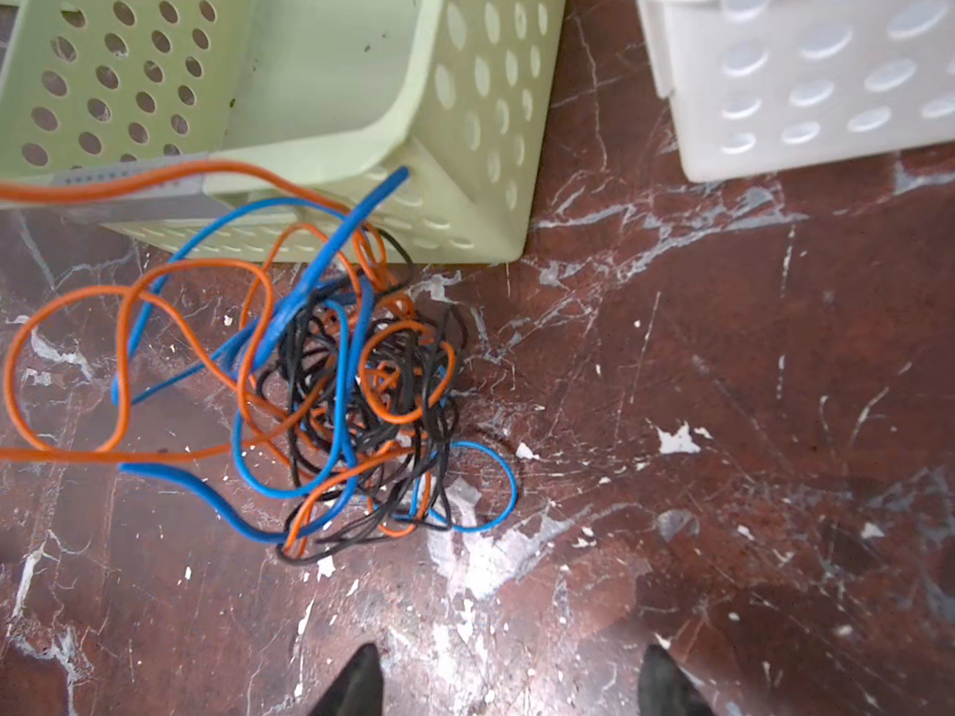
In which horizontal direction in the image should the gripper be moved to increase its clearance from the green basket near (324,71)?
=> Right
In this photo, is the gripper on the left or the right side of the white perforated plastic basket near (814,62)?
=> Left
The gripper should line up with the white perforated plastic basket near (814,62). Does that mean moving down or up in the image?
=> Up
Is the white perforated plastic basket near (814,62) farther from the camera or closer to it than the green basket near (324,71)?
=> Closer
